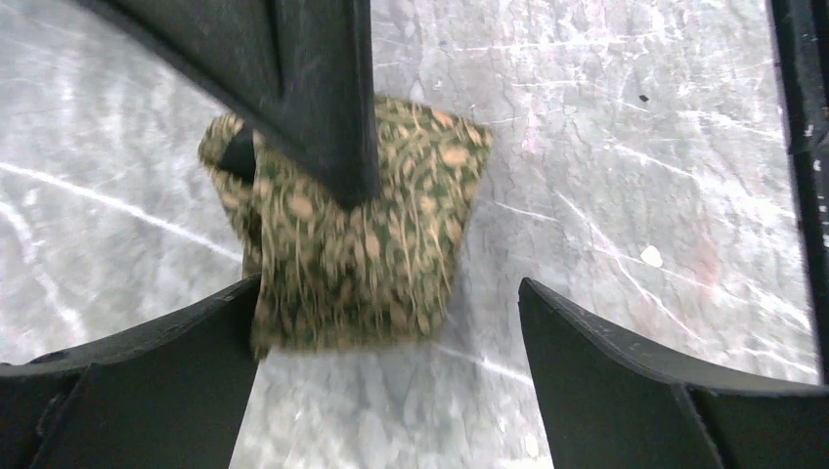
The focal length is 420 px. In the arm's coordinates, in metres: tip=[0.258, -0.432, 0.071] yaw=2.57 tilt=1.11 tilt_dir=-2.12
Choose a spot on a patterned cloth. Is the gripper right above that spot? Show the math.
Patterned cloth: pixel (355, 266)
Going straight down, the gripper lands at: (396, 286)
Error right in the image: about -0.009 m
Error up in the image: about 0.003 m
Image right, in the arm's axes = (cos(yaw), sin(yaw)) = (cos(2.57), sin(2.57)) = (-0.841, 0.541)
Image up, in the arm's axes = (-sin(yaw), cos(yaw)) = (-0.541, -0.841)
Move = error right * image right + error up * image up = -0.009 * (-0.841, 0.541) + 0.003 * (-0.541, -0.841) = (0.006, -0.007) m
New position = tip + move = (0.258, -0.432) + (0.006, -0.007) = (0.264, -0.439) m
Distance to move = sqrt(0.006^2 + (-0.007)^2) = 0.009 m
Lined up (within 0.02 m)? 0.009 < 0.02, so yes
